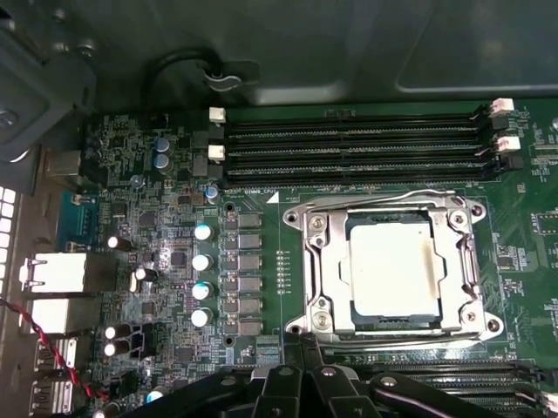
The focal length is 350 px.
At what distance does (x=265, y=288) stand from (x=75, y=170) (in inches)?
4.19

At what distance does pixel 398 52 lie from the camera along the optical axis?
0.509 ft

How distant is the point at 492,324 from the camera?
6.49 inches

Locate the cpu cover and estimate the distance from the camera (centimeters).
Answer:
[324, 262], 16.7 centimeters

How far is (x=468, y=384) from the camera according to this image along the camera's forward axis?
0.510 ft

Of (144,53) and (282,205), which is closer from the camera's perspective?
(144,53)

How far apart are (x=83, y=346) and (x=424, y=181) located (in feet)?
0.605

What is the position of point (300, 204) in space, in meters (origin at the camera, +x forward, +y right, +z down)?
(0.178, 0.011, -0.005)

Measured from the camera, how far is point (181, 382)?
0.161 meters

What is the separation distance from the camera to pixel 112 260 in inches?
6.72

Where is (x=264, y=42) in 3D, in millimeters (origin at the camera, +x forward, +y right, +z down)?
(149, -6, -75)

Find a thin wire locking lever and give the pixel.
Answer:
(375, 198)

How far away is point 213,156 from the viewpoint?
0.549ft

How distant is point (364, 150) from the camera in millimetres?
182

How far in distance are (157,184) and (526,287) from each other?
0.635 ft

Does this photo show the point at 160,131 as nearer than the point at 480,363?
No

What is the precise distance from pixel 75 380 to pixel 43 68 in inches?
4.78

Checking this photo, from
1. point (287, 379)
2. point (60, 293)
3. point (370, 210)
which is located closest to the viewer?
point (287, 379)

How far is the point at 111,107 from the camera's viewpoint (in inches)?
7.44
